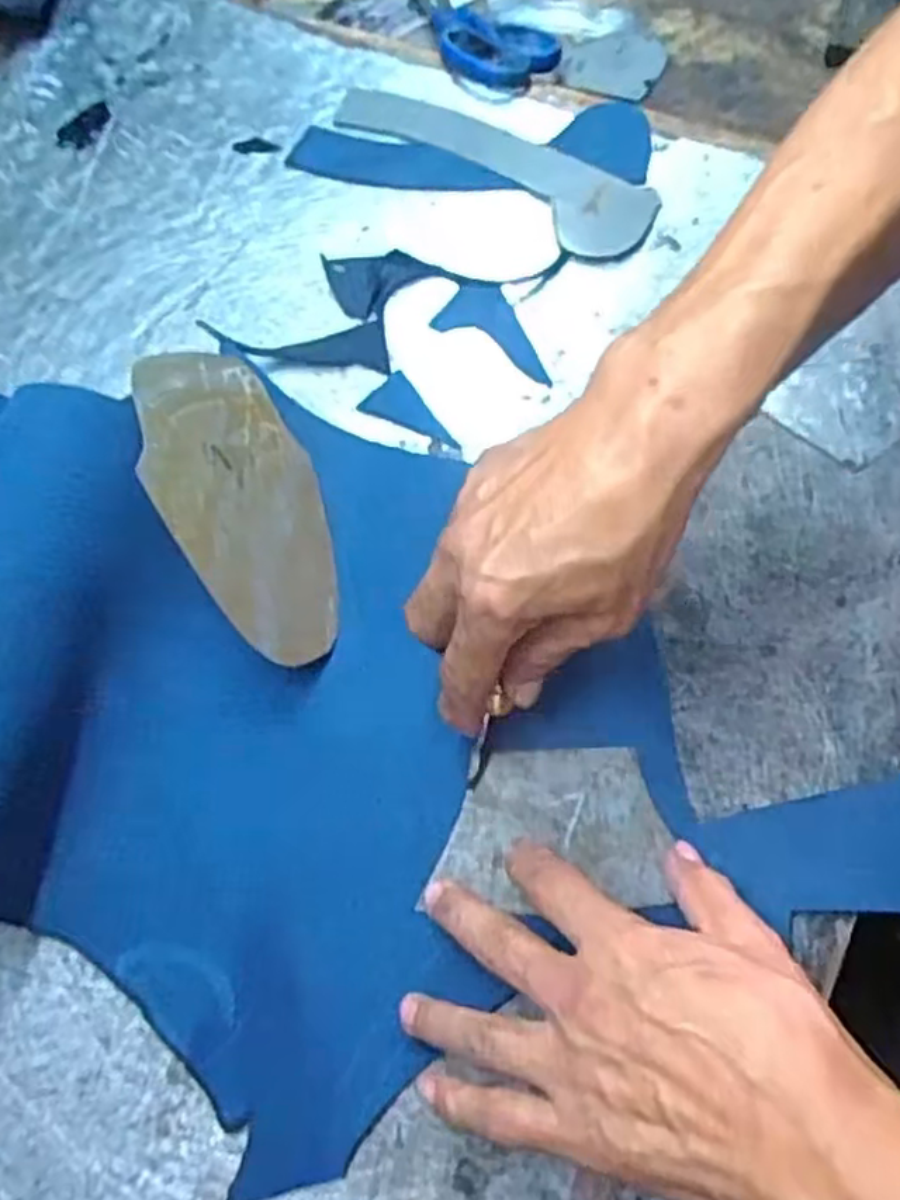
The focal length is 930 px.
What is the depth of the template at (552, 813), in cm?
39.0
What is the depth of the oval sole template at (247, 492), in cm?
41.2
